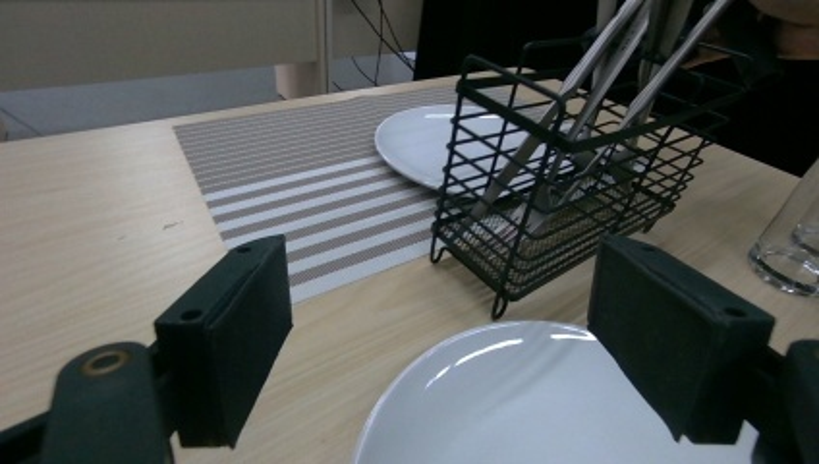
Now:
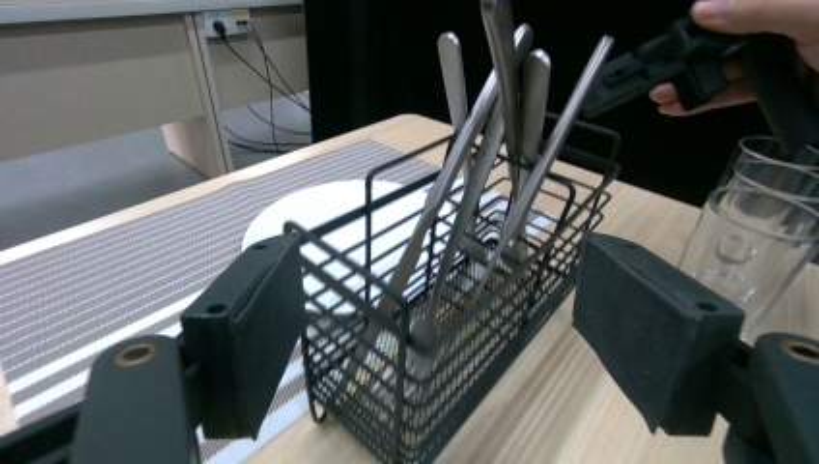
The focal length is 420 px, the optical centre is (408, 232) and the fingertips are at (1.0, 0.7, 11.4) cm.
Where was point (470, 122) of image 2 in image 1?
[615, 20]
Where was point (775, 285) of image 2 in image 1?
out of view
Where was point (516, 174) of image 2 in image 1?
[648, 69]
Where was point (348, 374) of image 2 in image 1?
[465, 225]
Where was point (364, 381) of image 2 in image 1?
[478, 232]
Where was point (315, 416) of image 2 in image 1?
[432, 256]
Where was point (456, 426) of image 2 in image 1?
[553, 278]
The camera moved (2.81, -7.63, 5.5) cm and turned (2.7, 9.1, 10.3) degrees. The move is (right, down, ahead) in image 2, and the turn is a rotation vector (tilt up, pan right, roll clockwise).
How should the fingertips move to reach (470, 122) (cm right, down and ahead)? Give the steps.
In image 1: (615, 20)
Lens distortion: small
With the camera's turn undone = (615, 20) rotated by (-2.7, -9.1, -10.3) degrees = (499, 30)
Shift in y = 30 − 122 = -92 px
Pixels from centre = 30 − 232 = -202 px
Depth = (focal length × move down − pixels from centre × move ahead) ÷ shift = (420 × (-7.63) − (-202) × 5.5) ÷ (-92) = (-3204.6 − (-1111)) ÷ (-92) = -2093.6 ÷ (-92) = 22.8 cm
Right of the camera = (x − centre x) × depth ÷ focal length = (470 − 408) × 22.8 ÷ 420 = 3.4 cm
Down from the camera = (y − centre y) × depth ÷ focal length = (122 − 232) × 22.8 ÷ 420 = -6.0 cm
Offset = (right, down, depth) − fingertips = (3.4, -6.0, 22.8) − (1.0, 0.7, 11.4) = (2.4, -6.7, 11.4) cm
Between the fingers? no
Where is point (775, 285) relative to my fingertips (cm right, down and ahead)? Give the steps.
In image 1: out of view, so can't triangulate
Depth by eye ≈ 25.7 cm
Right of the camera ≈ 22.7 cm
Down from the camera ≈ 3.2 cm
Offset = (right, down, depth) − fingertips = (22.7, 3.2, 25.7) − (1.0, 0.7, 11.4) = (21.7, 2.5, 14.3) cm
Between the fingers? no
